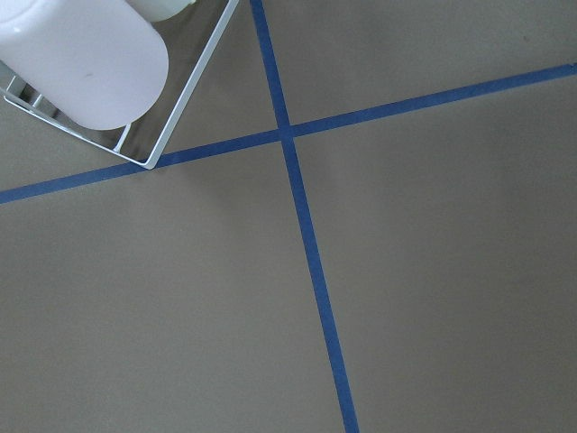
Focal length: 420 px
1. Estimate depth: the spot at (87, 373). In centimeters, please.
32.5 centimeters
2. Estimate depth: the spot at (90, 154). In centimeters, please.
34.3 centimeters
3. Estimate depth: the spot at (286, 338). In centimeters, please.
32.2 centimeters
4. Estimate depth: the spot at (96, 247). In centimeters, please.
33.5 centimeters
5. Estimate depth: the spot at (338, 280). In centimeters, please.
32.5 centimeters
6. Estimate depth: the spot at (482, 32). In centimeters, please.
34.0 centimeters
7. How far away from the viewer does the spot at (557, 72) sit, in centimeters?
33.4 centimeters
